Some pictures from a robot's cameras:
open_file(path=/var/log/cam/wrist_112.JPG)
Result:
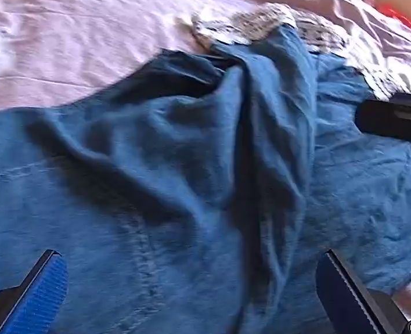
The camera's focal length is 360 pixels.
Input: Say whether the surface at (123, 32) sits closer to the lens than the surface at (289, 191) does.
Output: No
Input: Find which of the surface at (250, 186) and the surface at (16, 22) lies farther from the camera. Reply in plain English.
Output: Of the surface at (250, 186) and the surface at (16, 22), the more remote from the camera is the surface at (16, 22).
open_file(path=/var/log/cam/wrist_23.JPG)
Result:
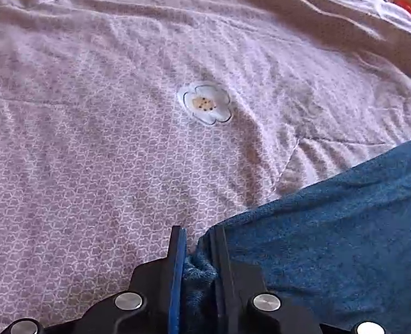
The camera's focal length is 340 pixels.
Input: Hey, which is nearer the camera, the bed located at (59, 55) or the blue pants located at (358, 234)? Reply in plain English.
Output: The bed located at (59, 55) and the blue pants located at (358, 234) differ in depth, and the closer of them is the blue pants.
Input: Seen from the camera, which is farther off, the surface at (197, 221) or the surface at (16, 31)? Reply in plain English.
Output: Of the two, the surface at (197, 221) and the surface at (16, 31), the farther is the surface at (16, 31).
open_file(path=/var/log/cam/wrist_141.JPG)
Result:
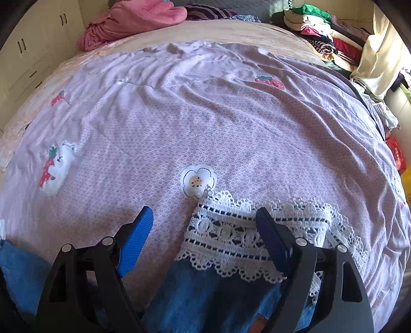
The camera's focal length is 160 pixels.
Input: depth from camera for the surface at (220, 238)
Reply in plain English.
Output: The range from the camera to the surface at (220, 238) is 111 mm.
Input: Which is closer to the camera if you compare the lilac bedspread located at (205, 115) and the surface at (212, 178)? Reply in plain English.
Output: Of the surface at (212, 178) and the lilac bedspread located at (205, 115), the one nearer the lens is the surface at (212, 178).
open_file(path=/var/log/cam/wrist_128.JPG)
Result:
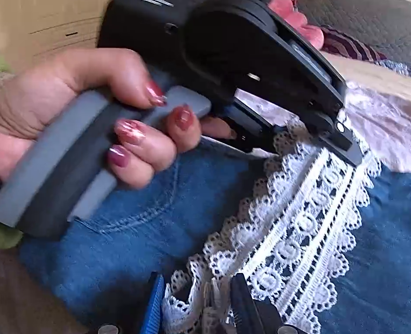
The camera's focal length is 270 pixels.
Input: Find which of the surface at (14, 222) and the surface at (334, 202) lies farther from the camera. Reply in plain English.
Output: Of the surface at (14, 222) and the surface at (334, 202), the one farther from the camera is the surface at (334, 202).
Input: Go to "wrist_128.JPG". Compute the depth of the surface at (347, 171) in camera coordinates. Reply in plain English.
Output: The range from the camera to the surface at (347, 171) is 172 mm.
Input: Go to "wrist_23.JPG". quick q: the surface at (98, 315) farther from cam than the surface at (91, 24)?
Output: No
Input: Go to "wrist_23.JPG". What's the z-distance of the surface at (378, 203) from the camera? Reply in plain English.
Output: The surface at (378, 203) sits 164 mm from the camera.
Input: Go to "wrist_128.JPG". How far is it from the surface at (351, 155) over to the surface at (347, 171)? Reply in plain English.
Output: The Euclidean distance from the surface at (351, 155) to the surface at (347, 171) measures 12 mm.
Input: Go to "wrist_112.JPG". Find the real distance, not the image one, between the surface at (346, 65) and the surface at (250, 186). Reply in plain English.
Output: As the crow flies, the surface at (346, 65) to the surface at (250, 186) is 234 mm.
